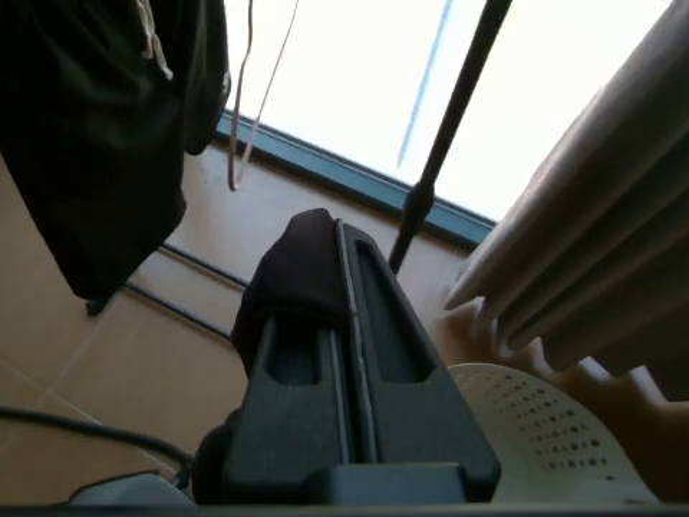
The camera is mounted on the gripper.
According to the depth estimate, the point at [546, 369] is 133 centimeters from the camera.
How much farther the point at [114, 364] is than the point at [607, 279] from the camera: 25 centimeters.
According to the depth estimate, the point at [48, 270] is 128 centimeters from the camera.
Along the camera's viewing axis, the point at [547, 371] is 133 centimeters out.
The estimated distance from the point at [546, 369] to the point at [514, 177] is 57 centimeters.
